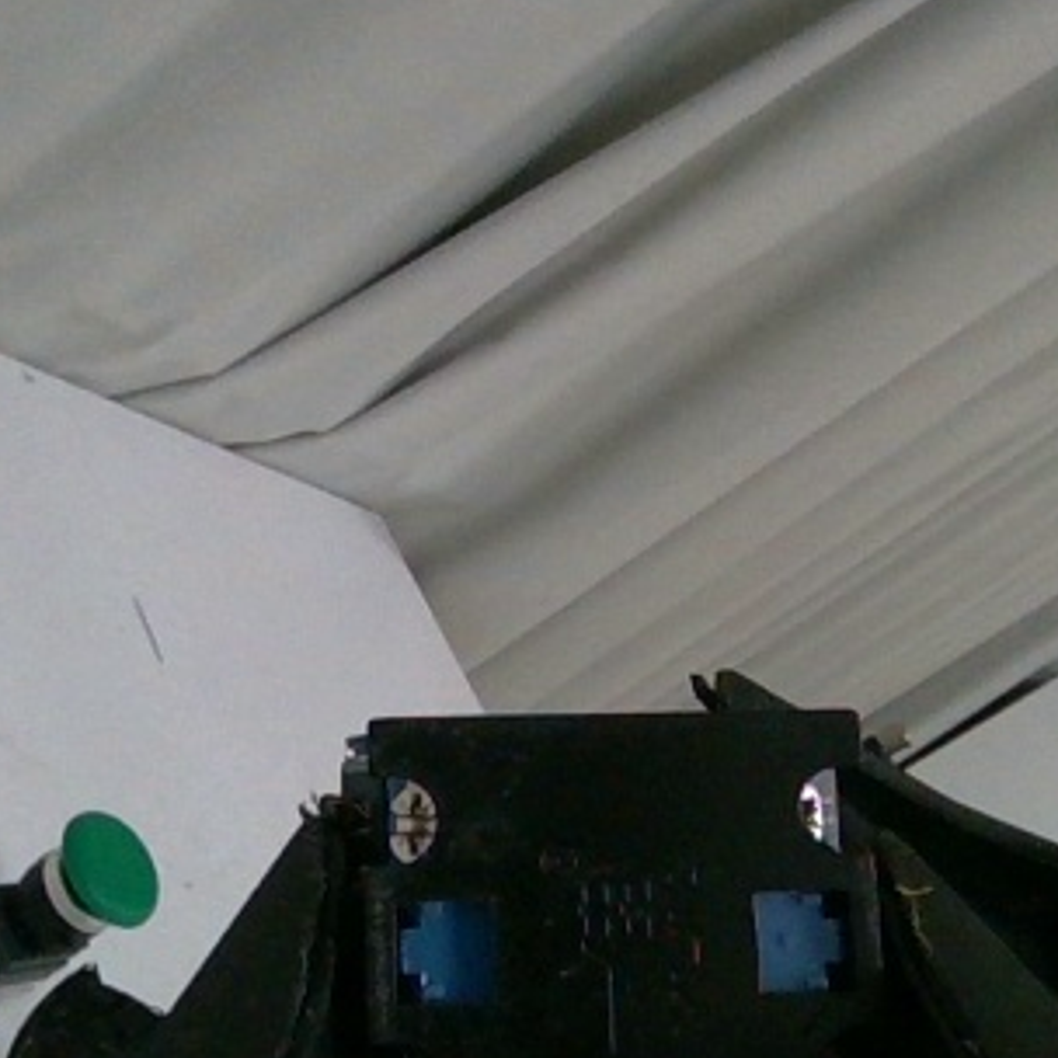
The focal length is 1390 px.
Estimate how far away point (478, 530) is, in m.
1.032
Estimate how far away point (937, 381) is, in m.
1.037
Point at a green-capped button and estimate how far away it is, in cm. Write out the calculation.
Pixel: (113, 878)
Opposite edges: (78, 820), (140, 920)
Size in the image = √((140 − 78)² + (920 − 820)²) = 118 px
Actual size ≈ 3.6 cm
Distance = focal length × actual size / size in the image = 1390 × 3.6 / 118 = 42.4 cm
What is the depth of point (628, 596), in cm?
112.2
